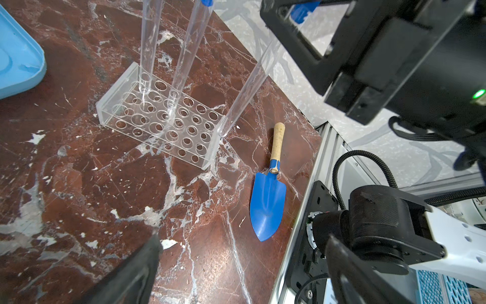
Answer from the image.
Move the jaws to point at the blue lid seen at (x=301, y=11): how far each way?
Options: 0.044 meters left and 0.117 meters down | 0.044 meters left and 0.117 meters up | 0.044 meters right and 0.117 meters up | 0.044 meters right and 0.117 meters down
Answer: 0.044 meters right and 0.117 meters up
Could you estimate how far the blue lid seen at (x=301, y=11) is from the camera?
Options: 0.120 meters | 0.312 meters | 0.194 meters
Answer: 0.120 meters
